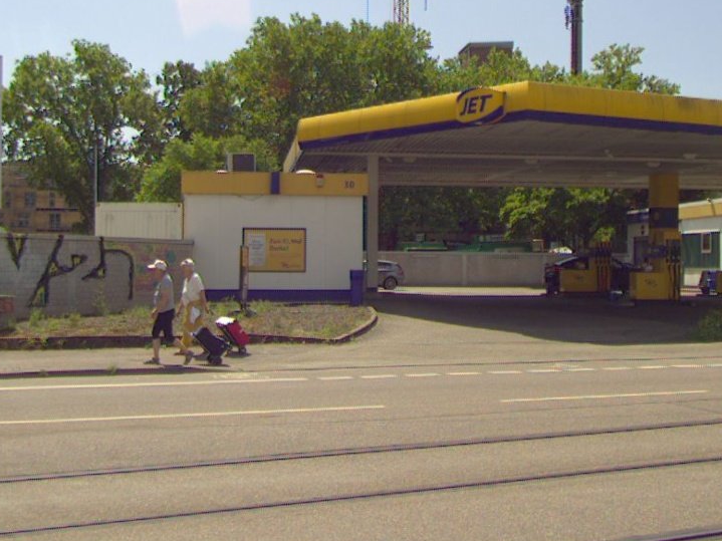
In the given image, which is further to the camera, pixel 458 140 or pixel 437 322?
pixel 458 140

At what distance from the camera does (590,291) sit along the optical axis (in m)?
33.9

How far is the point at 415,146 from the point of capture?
105 feet

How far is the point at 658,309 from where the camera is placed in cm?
2745

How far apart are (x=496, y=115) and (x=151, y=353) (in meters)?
13.8

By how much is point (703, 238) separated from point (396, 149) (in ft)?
78.9

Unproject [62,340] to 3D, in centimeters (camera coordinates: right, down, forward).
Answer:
(-508, 115, 1661)

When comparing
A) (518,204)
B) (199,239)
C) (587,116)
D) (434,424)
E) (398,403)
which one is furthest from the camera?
(518,204)

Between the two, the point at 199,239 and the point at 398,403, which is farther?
the point at 199,239

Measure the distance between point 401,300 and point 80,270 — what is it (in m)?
8.64

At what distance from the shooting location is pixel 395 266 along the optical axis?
1955 inches

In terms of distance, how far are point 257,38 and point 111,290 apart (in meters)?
49.1

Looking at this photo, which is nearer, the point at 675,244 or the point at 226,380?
the point at 226,380

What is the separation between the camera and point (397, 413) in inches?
370

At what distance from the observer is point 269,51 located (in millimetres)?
70435

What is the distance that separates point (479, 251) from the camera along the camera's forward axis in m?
60.8

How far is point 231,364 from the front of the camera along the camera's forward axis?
14360 mm

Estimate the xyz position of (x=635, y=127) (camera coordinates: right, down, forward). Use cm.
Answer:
(774, -389, 2834)

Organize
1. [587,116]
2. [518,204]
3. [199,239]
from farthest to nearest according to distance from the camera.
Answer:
[518,204]
[199,239]
[587,116]

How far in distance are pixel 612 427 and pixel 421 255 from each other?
2025 inches

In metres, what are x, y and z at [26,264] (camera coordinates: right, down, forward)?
(-7.47, -0.13, 21.69)

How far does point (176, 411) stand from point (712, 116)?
816 inches

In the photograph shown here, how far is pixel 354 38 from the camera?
225 ft
